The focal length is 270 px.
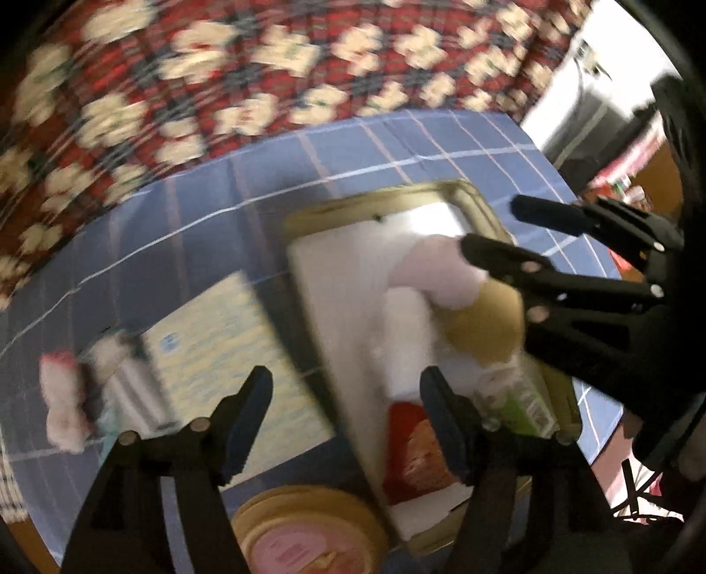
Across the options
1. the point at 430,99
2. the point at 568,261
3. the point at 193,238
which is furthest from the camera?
the point at 430,99

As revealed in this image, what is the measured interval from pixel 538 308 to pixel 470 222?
0.708 feet

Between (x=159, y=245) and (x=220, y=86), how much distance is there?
7.43 inches

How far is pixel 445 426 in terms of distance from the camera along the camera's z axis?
82 mm

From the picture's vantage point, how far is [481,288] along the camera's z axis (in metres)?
0.195

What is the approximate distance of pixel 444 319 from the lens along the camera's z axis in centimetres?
21.1

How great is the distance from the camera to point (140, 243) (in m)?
0.238

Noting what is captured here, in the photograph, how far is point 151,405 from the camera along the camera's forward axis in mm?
146

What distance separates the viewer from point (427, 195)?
0.835ft

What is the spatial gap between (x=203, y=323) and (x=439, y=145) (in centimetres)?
36.9

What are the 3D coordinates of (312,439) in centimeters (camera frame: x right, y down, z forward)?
(-2.0, 8.6, 15.1)

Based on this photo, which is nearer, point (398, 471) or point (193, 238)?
point (398, 471)

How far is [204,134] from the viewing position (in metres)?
0.250

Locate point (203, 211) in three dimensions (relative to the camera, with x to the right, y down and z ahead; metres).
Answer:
(-0.158, -0.100, 0.257)

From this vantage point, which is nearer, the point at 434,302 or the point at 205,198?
the point at 434,302

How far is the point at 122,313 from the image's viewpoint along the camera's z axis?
212 mm

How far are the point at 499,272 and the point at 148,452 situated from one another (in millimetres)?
156

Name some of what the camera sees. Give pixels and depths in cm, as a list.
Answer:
- round tin [309, 530]: 12.9 cm
- red packet [419, 455]: 15.7 cm
